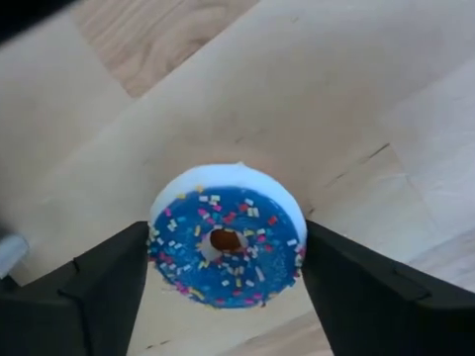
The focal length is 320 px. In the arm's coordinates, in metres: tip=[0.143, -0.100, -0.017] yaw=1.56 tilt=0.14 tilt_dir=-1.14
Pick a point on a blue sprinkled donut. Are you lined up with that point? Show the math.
Blue sprinkled donut: at (227, 246)
Spot straight below the gripper: (226, 238)
Offset right in the image ≈ 0.000 m
Offset up in the image ≈ 0.001 m
Image right, in the arm's axes = (cos(yaw), sin(yaw)) = (cos(1.56), sin(1.56)) = (0.011, 1.000)
Image up, in the arm's axes = (-sin(yaw), cos(yaw)) = (-1.000, 0.011)
Move = offset right · image right + offset up · image up = 0.000 · (0.011, 1.000) + 0.001 · (-1.000, 0.011) = (-0.001, 0.000) m
Target = tip + move = (0.143, -0.100) + (-0.001, 0.000) = (0.142, -0.100) m
Length of the move = √((-0.001)² + 0.000²) = 0.001 m
Lined up (within 0.02 m)? 0.001 < 0.02, so yes
